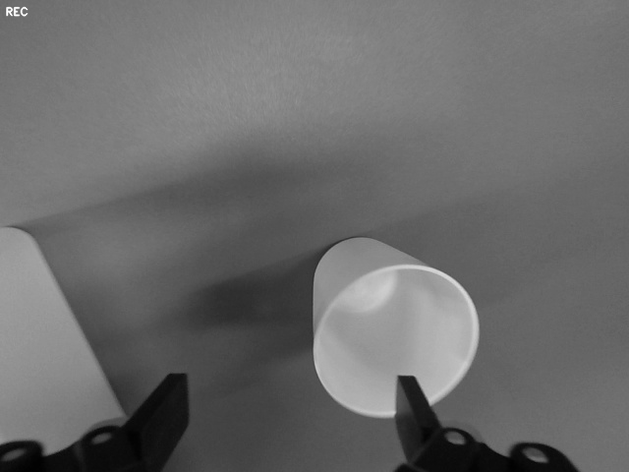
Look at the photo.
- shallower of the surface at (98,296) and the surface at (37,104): the surface at (37,104)
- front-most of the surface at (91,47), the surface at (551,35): the surface at (91,47)
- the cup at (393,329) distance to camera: 23 cm
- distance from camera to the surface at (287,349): 26 cm
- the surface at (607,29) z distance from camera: 23 cm
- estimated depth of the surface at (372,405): 19 cm
